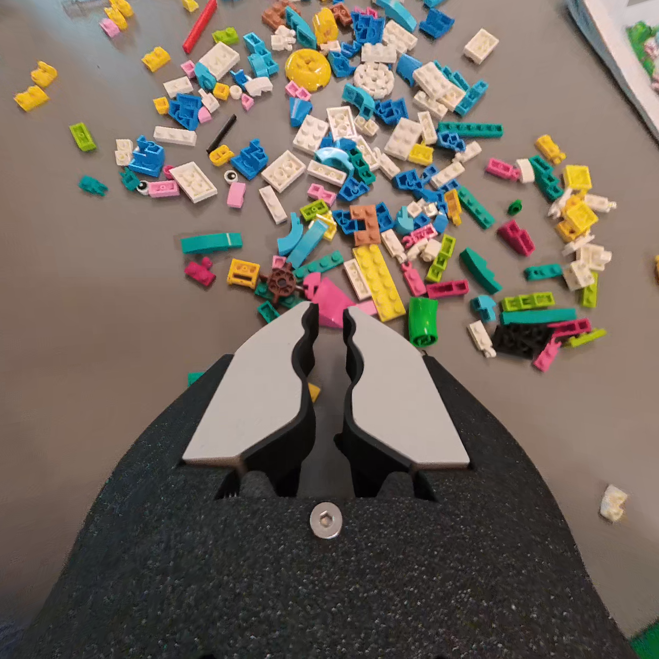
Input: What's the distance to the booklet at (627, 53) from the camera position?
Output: 8.2 in
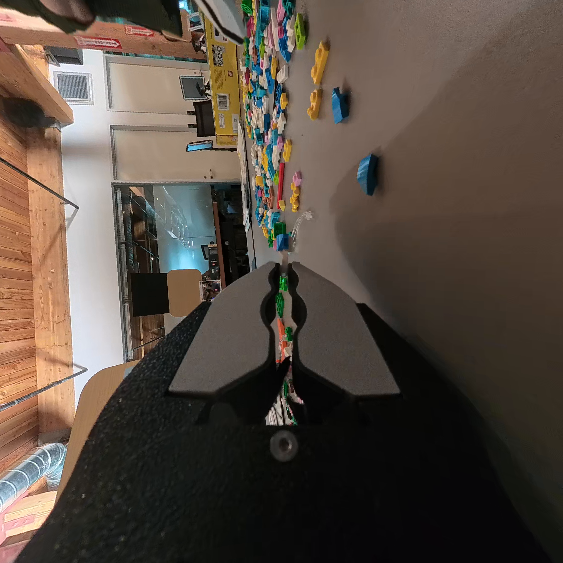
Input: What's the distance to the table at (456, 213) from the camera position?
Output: 2.6 in
